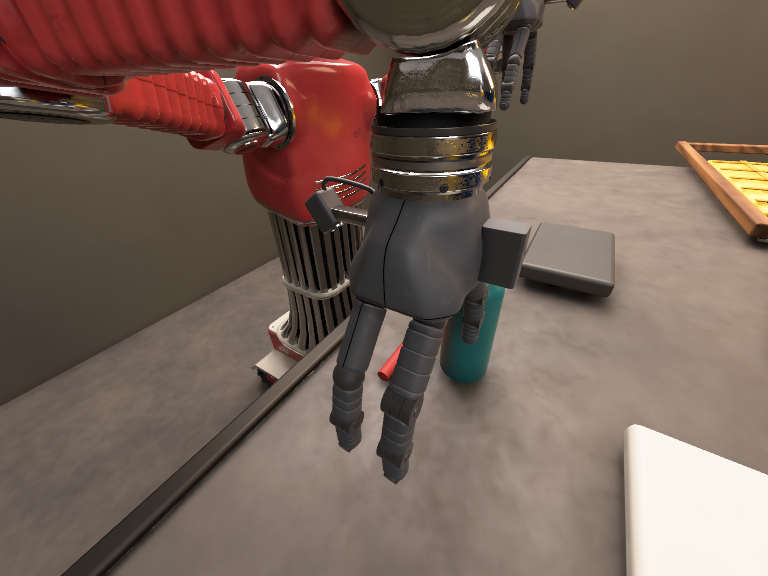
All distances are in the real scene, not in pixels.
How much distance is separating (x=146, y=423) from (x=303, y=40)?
1.47m

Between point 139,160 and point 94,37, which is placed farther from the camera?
point 139,160

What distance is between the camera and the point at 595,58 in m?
2.13

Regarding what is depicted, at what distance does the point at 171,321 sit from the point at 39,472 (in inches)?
30.54

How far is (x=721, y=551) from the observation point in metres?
0.20

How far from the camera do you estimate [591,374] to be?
0.37 meters

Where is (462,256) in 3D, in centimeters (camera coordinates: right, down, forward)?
(3.8, -1.5, 14.3)

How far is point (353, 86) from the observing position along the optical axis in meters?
0.70

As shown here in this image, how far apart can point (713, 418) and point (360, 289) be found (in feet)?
1.38

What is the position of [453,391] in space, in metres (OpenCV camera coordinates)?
(0.083, 0.124, 0.357)

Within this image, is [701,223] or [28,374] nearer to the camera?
[701,223]

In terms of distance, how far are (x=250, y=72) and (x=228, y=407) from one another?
113.0 cm

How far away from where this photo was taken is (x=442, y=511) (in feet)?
0.84

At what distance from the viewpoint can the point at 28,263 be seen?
1.18 metres

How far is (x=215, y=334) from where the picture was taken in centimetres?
153.8

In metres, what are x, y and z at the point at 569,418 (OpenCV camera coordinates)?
(0.202, 0.142, 0.323)

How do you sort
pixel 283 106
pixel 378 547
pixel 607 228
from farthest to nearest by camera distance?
pixel 607 228 > pixel 283 106 > pixel 378 547

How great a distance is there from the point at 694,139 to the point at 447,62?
3054mm

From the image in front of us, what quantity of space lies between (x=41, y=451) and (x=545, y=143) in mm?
3488

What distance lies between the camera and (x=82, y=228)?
1.28m

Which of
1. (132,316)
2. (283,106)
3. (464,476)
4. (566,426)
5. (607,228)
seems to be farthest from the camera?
(132,316)

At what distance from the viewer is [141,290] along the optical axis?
153.6 centimetres
